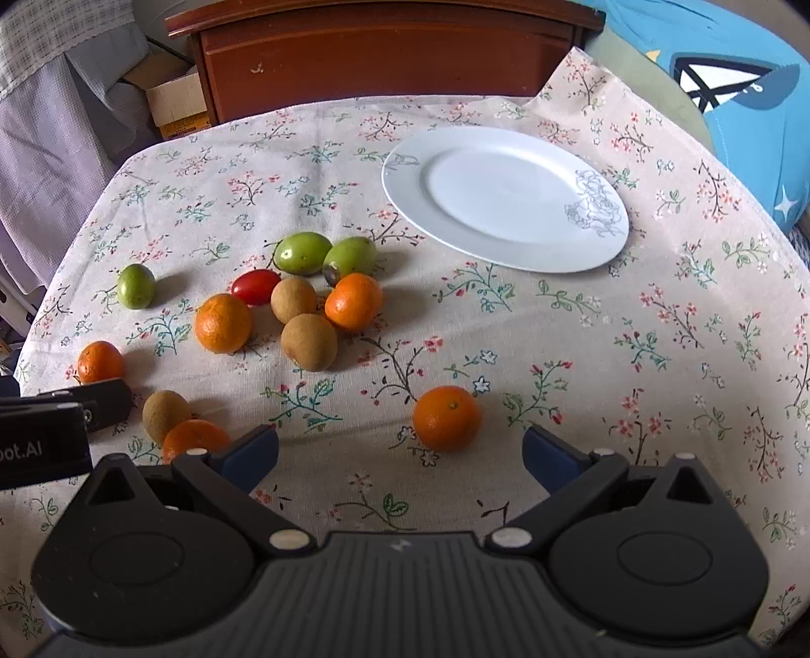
Operator: Am I right that the lone orange is wider than 0.47 inches?
Robot: yes
Operator: Which is nearer to us in this shot, the white plate or the lone orange?
Robot: the lone orange
